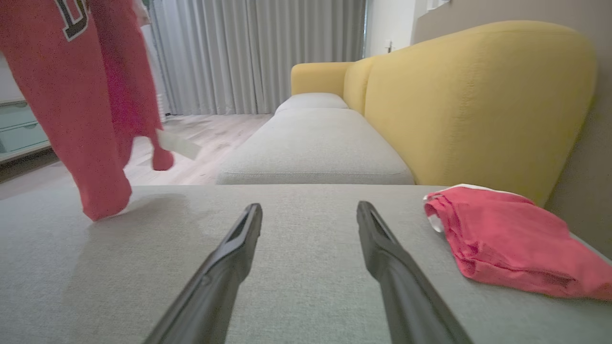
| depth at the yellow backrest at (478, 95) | 0.48 m |
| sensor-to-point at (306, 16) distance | 3.10 m |
